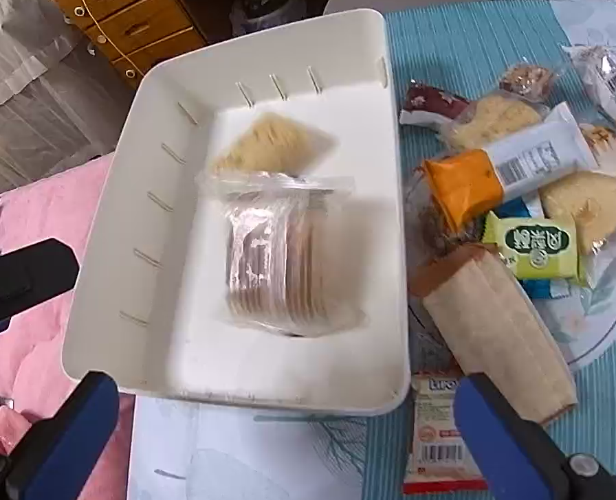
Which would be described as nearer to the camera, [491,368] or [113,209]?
[491,368]

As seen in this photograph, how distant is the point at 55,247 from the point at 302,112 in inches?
12.85

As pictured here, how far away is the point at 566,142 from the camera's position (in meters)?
0.249

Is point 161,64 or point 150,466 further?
point 161,64

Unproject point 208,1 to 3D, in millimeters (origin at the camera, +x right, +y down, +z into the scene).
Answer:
(-306, -797, 1148)

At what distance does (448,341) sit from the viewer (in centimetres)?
24.9

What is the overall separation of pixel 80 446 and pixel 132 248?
0.969 feet

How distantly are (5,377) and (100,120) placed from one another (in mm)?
982

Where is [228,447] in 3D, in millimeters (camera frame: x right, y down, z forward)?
(-59, 151, 293)

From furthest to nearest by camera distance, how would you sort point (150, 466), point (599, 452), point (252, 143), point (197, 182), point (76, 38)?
1. point (76, 38)
2. point (197, 182)
3. point (252, 143)
4. point (150, 466)
5. point (599, 452)

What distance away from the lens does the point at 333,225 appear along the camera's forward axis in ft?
1.121

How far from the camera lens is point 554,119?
0.260m

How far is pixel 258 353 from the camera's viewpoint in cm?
31.8

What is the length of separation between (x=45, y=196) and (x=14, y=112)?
0.769 meters

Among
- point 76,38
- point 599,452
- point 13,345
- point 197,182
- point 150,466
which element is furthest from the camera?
point 76,38

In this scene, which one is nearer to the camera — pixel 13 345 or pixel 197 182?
pixel 197 182

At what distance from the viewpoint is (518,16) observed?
0.380 metres

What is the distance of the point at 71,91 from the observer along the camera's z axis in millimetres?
1146

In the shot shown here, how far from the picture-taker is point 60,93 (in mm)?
1121

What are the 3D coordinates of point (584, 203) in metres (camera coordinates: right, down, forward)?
(0.195, -0.033, 0.249)

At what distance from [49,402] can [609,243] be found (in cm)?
70.6

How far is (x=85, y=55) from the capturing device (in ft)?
3.770

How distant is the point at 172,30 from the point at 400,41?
36.52 inches
